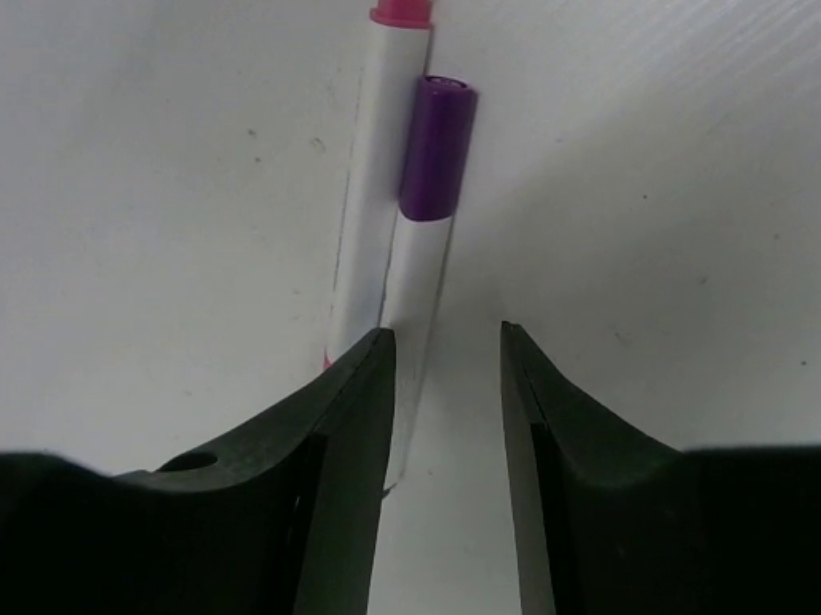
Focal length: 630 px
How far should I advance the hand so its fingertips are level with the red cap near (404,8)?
4.4 cm
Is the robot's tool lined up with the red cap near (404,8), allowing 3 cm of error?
No
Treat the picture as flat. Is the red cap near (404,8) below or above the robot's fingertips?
Above
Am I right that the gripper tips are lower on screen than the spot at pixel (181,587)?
No
